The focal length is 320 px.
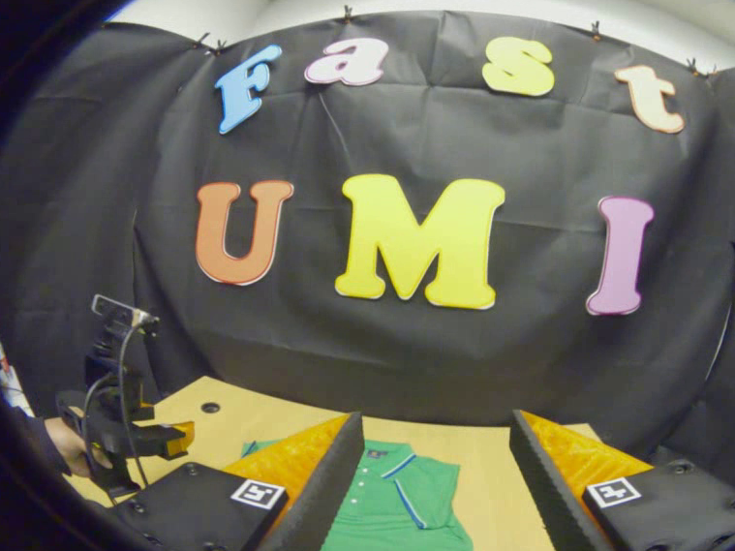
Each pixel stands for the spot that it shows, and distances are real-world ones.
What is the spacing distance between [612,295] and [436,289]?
40.7 cm

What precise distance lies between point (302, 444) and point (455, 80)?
2.907 feet

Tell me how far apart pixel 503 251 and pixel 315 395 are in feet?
2.005

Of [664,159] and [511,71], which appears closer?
[664,159]

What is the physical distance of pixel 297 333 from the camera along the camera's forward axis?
734 mm

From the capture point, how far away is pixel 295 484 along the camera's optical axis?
8.0cm

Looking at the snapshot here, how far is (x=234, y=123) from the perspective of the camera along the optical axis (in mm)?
759

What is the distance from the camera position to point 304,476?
8.6 centimetres

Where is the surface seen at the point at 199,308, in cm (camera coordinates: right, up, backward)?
(-48.5, -9.9, -78.7)

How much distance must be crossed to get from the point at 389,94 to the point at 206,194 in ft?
1.892

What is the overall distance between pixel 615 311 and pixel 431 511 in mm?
612

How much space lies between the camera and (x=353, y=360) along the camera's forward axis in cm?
70.8

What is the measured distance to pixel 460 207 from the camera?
0.636 metres

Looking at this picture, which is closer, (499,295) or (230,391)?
(499,295)

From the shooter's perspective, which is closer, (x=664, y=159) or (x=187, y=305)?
(x=664, y=159)

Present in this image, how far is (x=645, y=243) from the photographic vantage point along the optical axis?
0.494m

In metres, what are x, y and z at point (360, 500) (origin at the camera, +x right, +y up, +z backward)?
(-0.039, -0.445, -0.414)

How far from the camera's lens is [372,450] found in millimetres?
573

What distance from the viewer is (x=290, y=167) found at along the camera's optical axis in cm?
73.0

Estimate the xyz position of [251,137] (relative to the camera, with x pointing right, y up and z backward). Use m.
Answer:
(-0.343, 0.427, -0.748)

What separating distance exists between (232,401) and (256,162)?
28.21 inches
